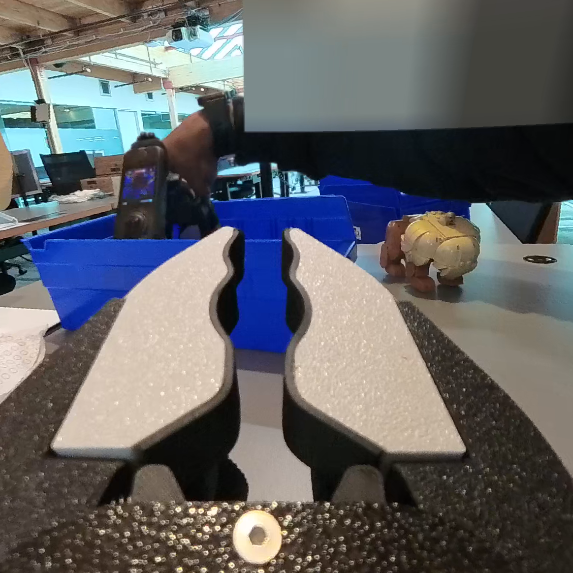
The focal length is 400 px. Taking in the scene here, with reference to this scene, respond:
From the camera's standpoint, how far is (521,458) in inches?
2.59

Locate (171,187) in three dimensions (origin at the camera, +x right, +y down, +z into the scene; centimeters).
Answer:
(-12.3, -10.7, 40.4)

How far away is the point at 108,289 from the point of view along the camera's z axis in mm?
365

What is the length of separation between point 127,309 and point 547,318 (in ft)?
1.265

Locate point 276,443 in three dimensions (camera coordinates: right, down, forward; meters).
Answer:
(-0.008, 0.091, 0.240)

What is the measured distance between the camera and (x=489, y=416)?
0.235ft

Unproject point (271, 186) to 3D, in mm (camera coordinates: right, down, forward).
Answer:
(-69, -416, 1588)

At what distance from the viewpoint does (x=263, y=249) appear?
29.5 centimetres

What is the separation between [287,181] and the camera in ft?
13.647

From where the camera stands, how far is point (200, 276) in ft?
0.329

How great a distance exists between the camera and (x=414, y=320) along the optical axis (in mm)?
91

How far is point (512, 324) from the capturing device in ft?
1.191

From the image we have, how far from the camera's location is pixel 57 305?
0.395m

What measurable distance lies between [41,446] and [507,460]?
73 mm
